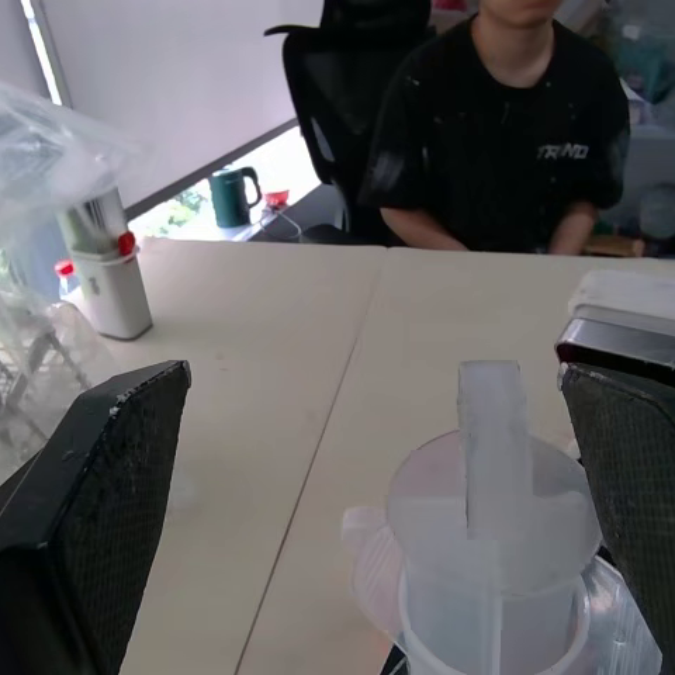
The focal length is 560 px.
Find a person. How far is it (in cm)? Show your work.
Pixel: (504, 125)
Edges: (377, 120), (629, 130)
Apparent size = √((629 − 377)² + (130 − 120)²) = 252 px
True size ≈ 47.1 cm
Depth = focal length × true size ÷ apparent size = 560 × 47.1 ÷ 252 = 104.7 cm
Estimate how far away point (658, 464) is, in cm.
7.3
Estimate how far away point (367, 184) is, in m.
1.08
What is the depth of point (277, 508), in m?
0.40
